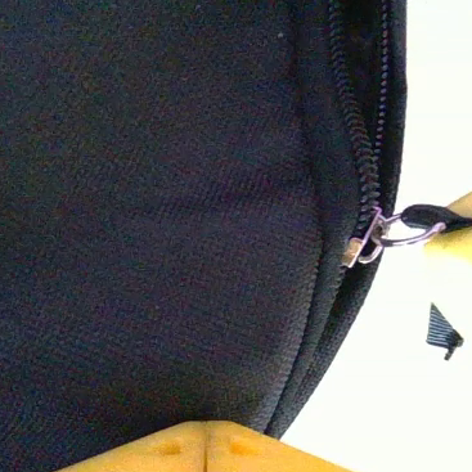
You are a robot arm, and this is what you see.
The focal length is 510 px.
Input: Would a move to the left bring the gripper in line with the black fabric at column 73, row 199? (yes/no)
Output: Yes.
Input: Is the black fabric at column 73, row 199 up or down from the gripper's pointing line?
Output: In the end effector's frame, pointing straight at the black fabric at column 73, row 199 requires the gripper to move up.
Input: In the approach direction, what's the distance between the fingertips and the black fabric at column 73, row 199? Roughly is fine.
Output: Along the gripper's pointing direction, the black fabric at column 73, row 199 lies ahead of the fingertips by 2 cm.
